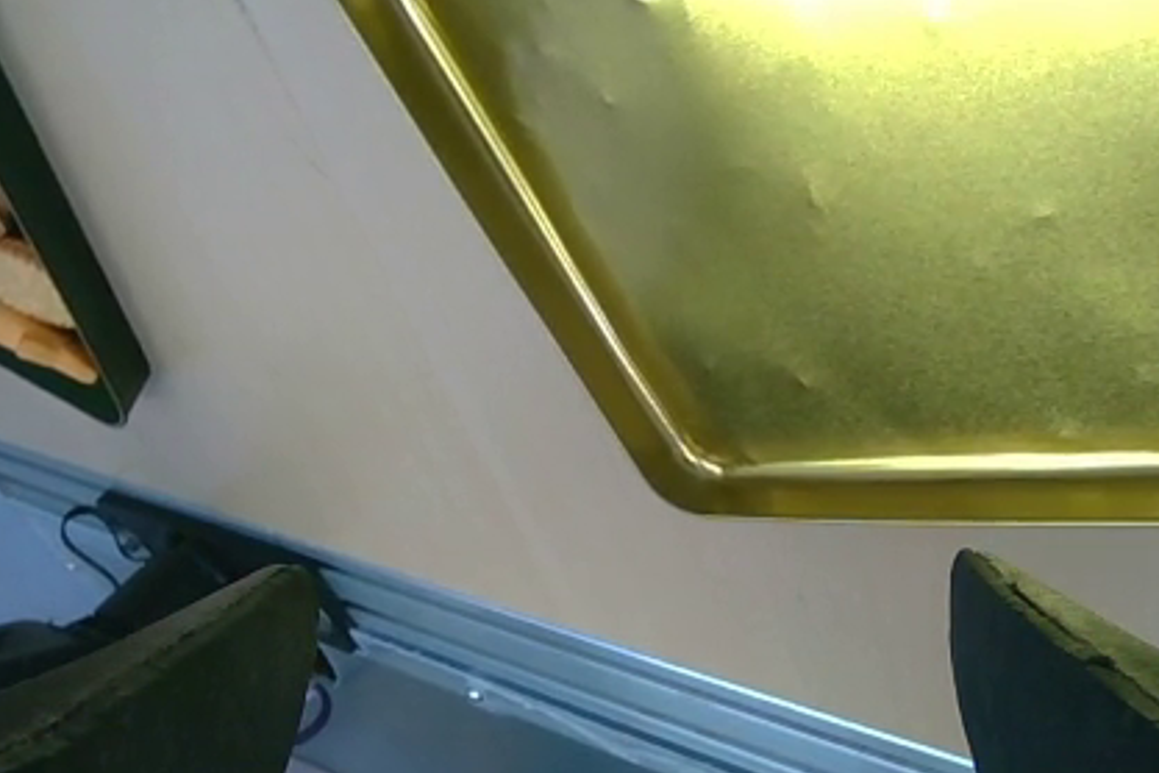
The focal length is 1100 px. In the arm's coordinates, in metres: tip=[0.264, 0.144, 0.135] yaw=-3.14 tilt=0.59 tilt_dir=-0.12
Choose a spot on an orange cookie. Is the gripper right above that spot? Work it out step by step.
Orange cookie: at (9, 268)
Spot straight below the gripper: (948, 198)
Offset right in the picture ≈ -0.354 m
Offset up in the picture ≈ -0.140 m
Picture right, in the arm's axes = (cos(yaw), sin(yaw)) = (cos(-3.14), sin(-3.14)) = (-1.000, -0.002)
Picture up, in the arm's axes = (-sin(yaw), cos(yaw)) = (0.002, -1.000)
Move = offset right × picture right + offset up × picture up = -0.354 × (-1.000, -0.002) + (-0.140) × (0.002, -1.000) = (0.354, 0.141) m
Target = tip + move = (0.264, 0.144) + (0.354, 0.141) = (0.618, 0.285) m
Distance to move = √(0.354² + 0.141²) = 0.381 m
Lined up (within 0.02 m)? 0.381 ≥ 0.02, so no
